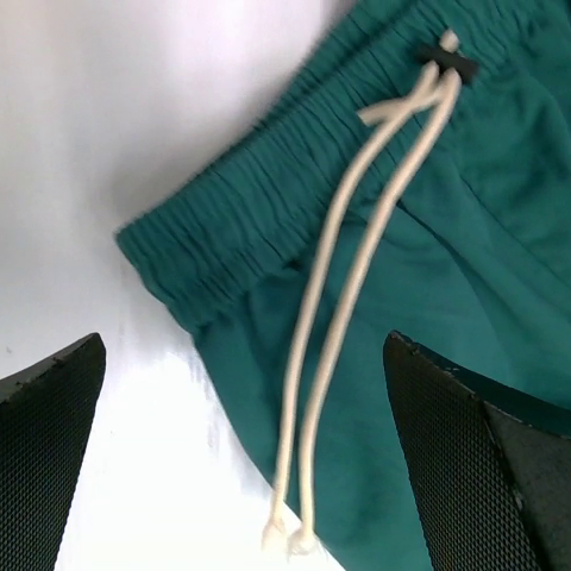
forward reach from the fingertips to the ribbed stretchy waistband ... 52 millimeters
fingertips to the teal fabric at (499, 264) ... 136 millimeters
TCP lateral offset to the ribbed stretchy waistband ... Right: 5 millimeters
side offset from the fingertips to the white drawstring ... Right: 76 millimeters
